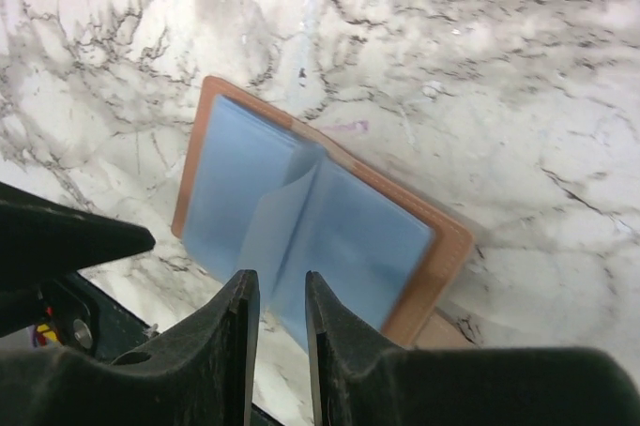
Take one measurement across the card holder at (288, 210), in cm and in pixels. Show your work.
True size ≈ 15.5 cm
Opposite edges: (186, 157), (428, 315)
Size in pixels = √((428 - 186)² + (315 - 157)²) = 289 px
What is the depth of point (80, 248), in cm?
17.8
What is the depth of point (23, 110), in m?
0.352
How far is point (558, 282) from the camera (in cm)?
15.1
